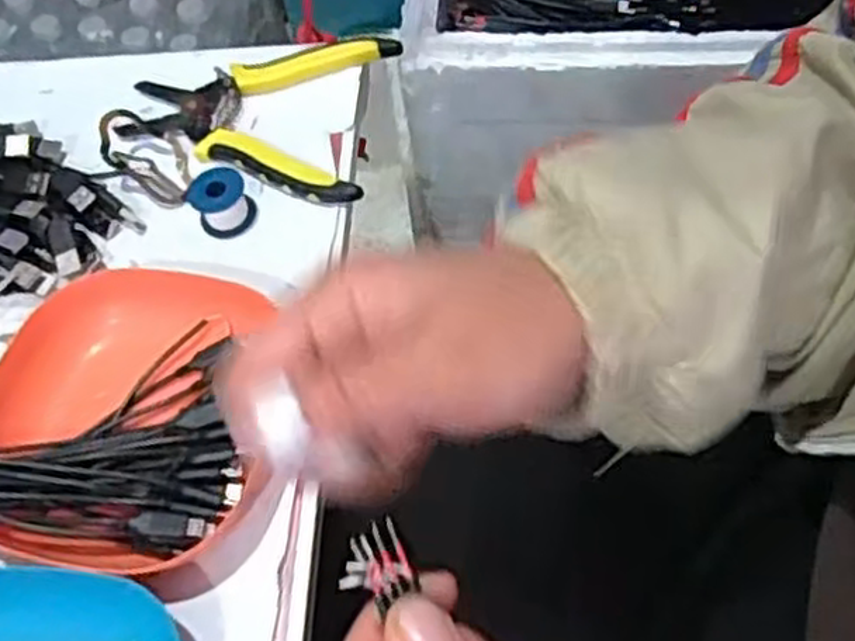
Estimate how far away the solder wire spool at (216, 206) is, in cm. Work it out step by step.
Edges: (204, 170), (237, 236)
Actual size ≈ 4.0 cm
Size in pixels = √((237 - 204)² + (236 - 170)²) = 74 px
Focal length ≈ 970 px
Depth = focal length × actual size / size in pixels = 970 × 4.0 / 74 = 52.4 cm
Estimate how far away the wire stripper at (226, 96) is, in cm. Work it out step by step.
Edges: (103, 158), (401, 44)
Actual size ≈ 18.6 cm
Size in pixels = √((401 - 103)² + (158 - 44)²) = 319 px
Depth = focal length × actual size / size in pixels = 970 × 18.6 / 319 = 56.6 cm
